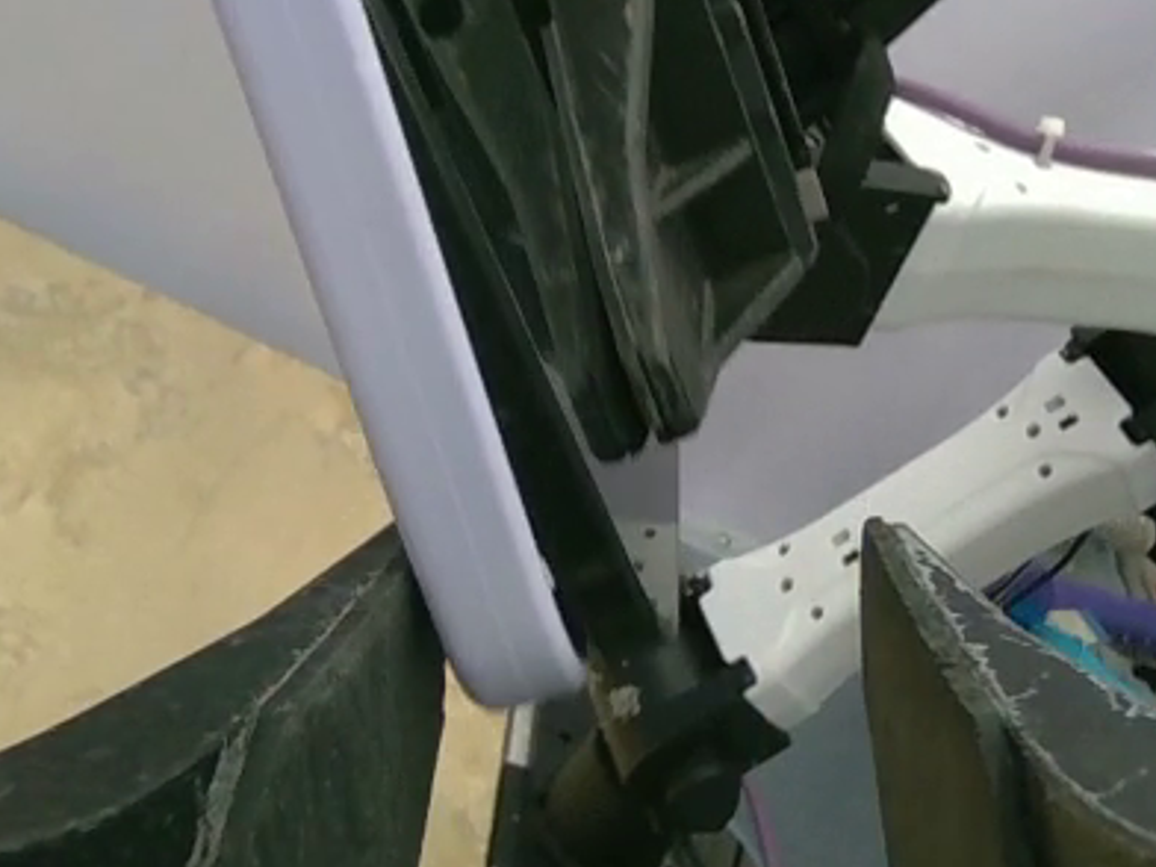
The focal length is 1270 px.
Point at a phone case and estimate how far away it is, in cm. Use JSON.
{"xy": [517, 659], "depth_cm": 12.0}
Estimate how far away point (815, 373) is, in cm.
82.9
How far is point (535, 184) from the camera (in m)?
0.171
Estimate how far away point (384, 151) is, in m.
0.109
